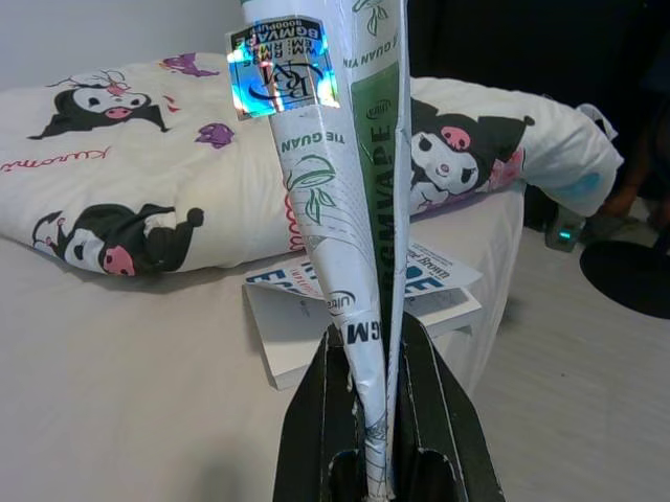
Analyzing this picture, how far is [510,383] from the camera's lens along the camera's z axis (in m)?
0.90

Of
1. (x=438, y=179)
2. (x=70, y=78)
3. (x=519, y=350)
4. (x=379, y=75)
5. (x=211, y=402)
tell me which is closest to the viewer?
(x=379, y=75)

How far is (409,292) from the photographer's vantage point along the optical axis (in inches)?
14.64

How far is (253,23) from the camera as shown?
86mm

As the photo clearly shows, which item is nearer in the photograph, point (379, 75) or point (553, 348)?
point (379, 75)

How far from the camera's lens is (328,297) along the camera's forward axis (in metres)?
0.07

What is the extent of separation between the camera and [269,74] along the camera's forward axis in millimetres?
85

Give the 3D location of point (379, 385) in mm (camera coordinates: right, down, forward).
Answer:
(7, 23, 74)

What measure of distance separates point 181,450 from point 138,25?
0.89 metres

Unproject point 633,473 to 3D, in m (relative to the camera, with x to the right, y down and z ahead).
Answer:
(0.540, 0.408, 0.784)

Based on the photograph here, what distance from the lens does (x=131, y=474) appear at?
0.28 meters

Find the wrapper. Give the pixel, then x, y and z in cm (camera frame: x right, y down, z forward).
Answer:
(347, 200), at (0.1, -0.9, 7.7)

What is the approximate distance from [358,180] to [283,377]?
0.28 meters

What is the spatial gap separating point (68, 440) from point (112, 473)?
48 millimetres

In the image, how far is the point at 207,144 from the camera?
1.958 feet

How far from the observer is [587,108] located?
656mm

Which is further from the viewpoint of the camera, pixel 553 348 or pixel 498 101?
pixel 553 348

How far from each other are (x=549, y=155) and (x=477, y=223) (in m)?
0.16
